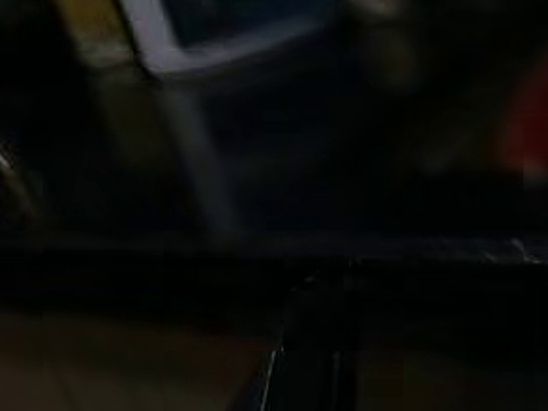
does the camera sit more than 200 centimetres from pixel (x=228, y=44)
no
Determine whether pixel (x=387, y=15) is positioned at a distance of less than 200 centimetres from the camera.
yes
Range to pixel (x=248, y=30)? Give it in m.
around 0.767 metres
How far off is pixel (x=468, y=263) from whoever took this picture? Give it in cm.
around 25.0 centimetres
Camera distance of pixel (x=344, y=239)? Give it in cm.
around 30.1 centimetres
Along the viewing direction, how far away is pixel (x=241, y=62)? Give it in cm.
around 76.3 centimetres
